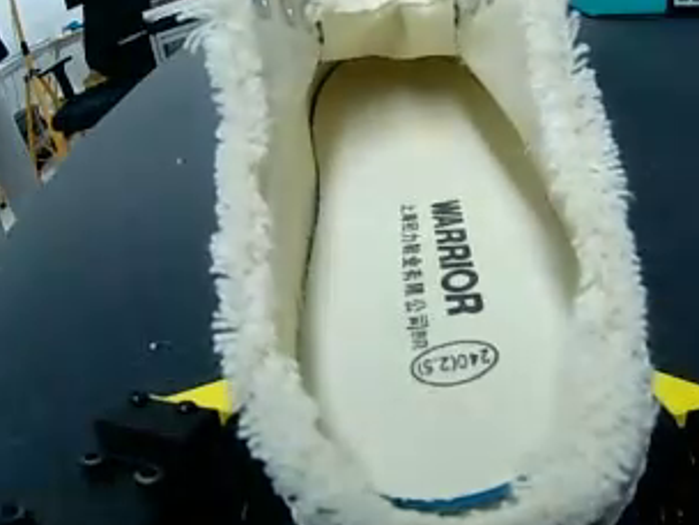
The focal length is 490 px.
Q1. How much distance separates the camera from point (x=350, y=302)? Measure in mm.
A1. Maybe 112 mm.

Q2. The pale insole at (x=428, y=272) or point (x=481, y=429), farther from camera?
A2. The more distant is the pale insole at (x=428, y=272).

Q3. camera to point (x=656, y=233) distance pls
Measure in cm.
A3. Its depth is about 13.9 cm.

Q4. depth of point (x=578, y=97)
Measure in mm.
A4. About 78 mm.

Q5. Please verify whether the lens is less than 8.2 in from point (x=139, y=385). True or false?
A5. True

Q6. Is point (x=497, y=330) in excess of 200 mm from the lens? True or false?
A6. False

